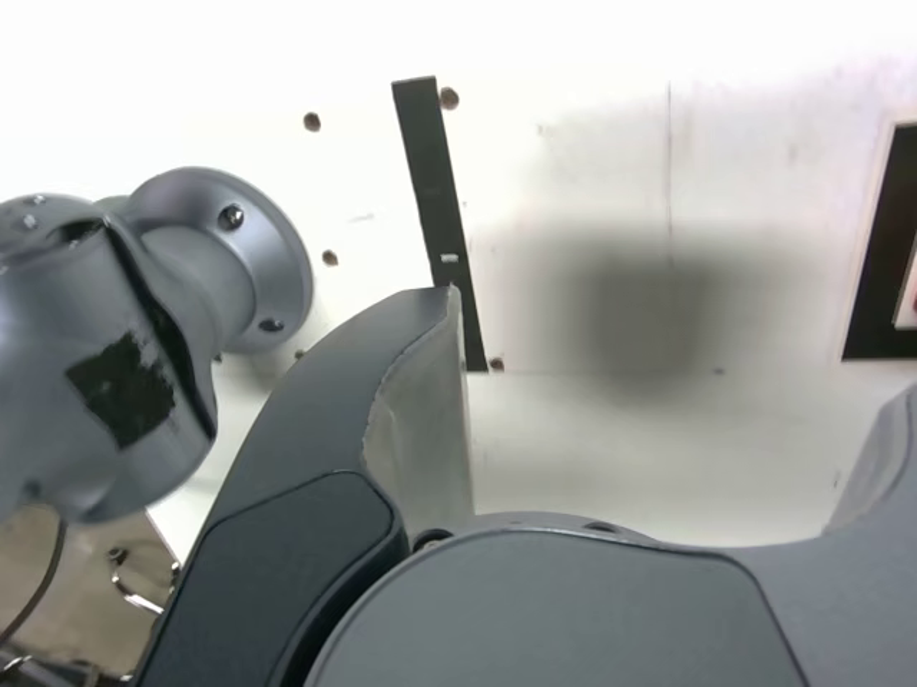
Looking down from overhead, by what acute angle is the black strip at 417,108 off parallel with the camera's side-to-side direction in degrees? 80 deg.
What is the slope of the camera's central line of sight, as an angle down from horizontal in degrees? 55 deg.
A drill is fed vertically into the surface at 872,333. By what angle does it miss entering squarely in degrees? 0 deg.
